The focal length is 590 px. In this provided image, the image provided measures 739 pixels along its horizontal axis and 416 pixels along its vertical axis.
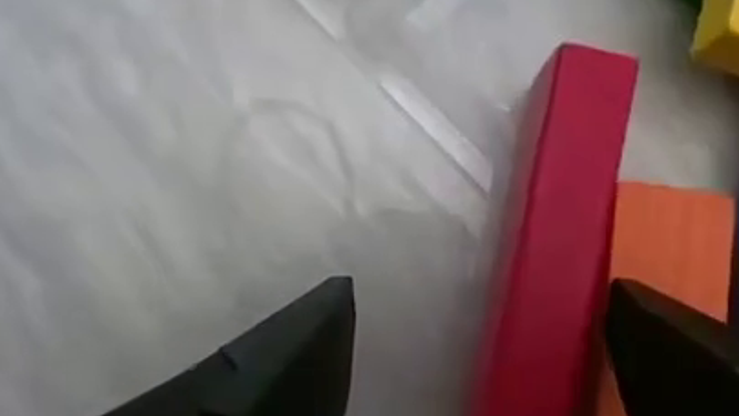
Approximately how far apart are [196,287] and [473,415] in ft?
0.200

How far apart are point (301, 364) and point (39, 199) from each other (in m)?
0.082

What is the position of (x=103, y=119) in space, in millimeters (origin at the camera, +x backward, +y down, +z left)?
(-129, -19, 55)

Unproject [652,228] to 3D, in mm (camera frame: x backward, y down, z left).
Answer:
(-100, 4, -50)

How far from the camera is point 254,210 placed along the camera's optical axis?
126mm

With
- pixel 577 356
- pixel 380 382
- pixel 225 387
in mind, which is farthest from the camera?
pixel 380 382

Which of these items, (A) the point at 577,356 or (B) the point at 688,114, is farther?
(B) the point at 688,114

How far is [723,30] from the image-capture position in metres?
0.096

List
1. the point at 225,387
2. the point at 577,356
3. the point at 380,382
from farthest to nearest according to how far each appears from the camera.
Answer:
the point at 380,382 > the point at 577,356 > the point at 225,387

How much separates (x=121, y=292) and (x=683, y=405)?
0.345ft

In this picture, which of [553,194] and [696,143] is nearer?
[553,194]

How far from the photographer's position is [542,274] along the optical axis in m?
0.099

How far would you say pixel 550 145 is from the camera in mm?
102

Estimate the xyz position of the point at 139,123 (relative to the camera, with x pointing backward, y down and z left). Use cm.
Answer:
(-12.9, -1.8, 4.8)

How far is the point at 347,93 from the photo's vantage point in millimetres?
127

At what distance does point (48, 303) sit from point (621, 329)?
0.365 feet

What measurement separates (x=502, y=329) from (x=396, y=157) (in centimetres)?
4.4

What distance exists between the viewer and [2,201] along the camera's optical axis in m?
0.129

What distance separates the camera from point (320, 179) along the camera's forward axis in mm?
126

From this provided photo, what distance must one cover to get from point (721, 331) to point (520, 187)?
0.044 m

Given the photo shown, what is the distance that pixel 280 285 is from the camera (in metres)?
0.124

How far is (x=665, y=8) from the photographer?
12.5 cm

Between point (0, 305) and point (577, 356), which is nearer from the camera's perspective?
point (577, 356)
